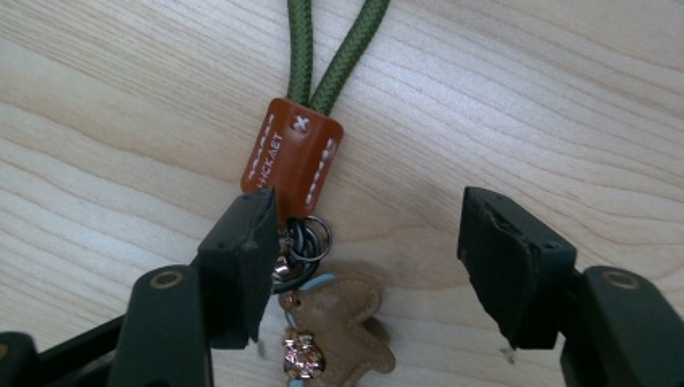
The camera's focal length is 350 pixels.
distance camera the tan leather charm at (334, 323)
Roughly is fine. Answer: 5 in
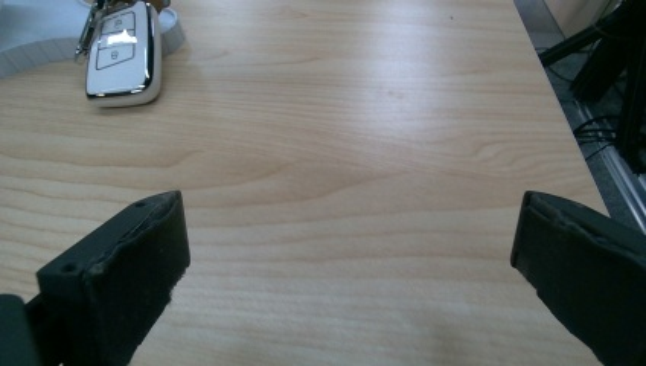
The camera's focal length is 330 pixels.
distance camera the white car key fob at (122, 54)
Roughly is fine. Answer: 8 in
